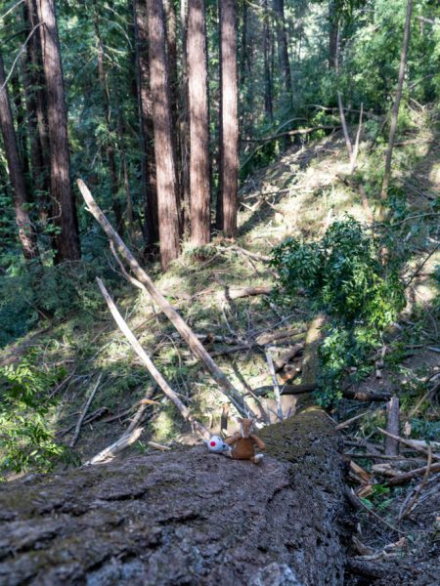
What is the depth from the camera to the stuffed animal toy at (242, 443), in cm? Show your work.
Edges: (244, 418), (244, 461)
Physical span across the line of sight ≈ 28.8 cm
Span in the image = 461 - 418 = 43 px
Focal length ≈ 480 px
Distance = focal length · physical span / span in the image = 480 · 28.8 / 43 = 321.5 cm
